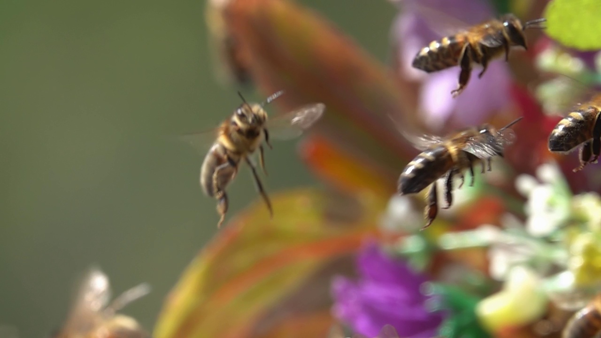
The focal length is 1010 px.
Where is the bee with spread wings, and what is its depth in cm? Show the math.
Position in the image: (246, 143)
Edge pixels: (201, 181), (319, 103)
Span in the image = sqrt((319 - 201)**2 + (181 - 103)**2) = 141 px
True span ~ 1.7 cm
Depth = focal length * true span / span in the image = 1010 * 1.7 / 141 = 12.2 cm
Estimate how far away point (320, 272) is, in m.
0.166
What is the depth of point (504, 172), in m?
0.153
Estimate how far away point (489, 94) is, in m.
0.154
